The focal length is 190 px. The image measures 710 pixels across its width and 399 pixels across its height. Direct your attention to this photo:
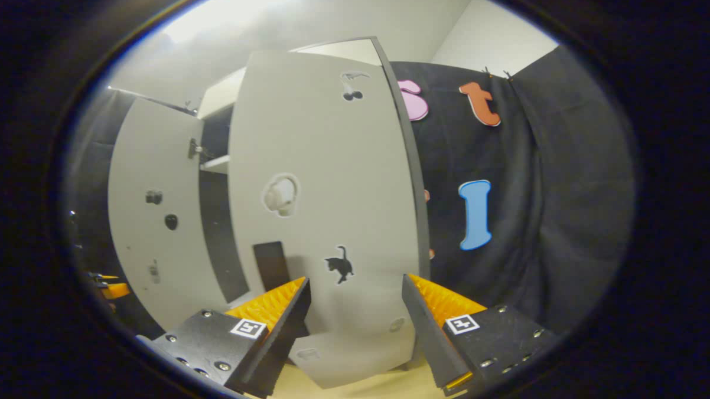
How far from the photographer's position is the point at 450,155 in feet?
2.17

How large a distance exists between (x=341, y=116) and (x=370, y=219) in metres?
0.17

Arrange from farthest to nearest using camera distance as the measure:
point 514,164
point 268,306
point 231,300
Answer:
1. point 514,164
2. point 231,300
3. point 268,306

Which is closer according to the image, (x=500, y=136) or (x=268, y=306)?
(x=268, y=306)

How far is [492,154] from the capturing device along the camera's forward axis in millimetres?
647

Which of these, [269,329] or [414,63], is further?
[414,63]

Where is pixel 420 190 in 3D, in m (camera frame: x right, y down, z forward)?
(0.109, -0.016, 0.302)

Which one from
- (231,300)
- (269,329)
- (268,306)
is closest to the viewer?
(269,329)

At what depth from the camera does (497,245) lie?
65.6 centimetres

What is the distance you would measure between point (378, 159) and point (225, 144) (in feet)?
1.58

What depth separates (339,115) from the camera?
0.810ft

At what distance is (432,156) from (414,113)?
214 mm

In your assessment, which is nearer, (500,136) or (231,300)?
(231,300)

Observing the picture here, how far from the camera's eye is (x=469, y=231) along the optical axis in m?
0.67

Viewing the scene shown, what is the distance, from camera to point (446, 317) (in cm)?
7.6

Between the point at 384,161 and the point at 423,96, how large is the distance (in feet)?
2.07

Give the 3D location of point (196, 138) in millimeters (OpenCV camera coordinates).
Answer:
(-402, -178, 331)

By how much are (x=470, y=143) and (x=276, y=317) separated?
851 mm

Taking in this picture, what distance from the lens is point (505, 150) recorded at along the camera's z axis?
0.64 metres

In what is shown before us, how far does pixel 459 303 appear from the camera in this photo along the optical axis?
0.289ft

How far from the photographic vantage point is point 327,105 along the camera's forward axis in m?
0.24

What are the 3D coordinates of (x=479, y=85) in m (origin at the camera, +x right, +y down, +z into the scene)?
(0.640, -0.666, 0.640)

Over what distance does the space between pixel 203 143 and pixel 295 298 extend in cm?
50.1
